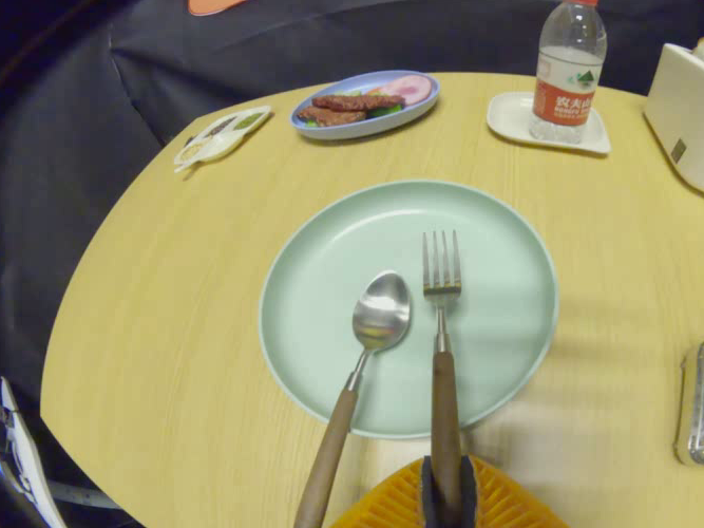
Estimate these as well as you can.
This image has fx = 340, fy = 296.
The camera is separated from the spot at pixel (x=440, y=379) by 15.5 cm.
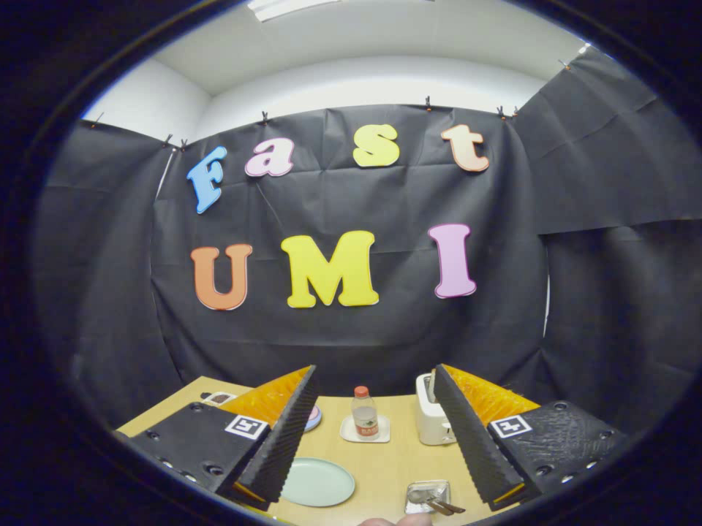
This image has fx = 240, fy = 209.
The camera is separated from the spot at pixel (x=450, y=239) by 81.1 cm.
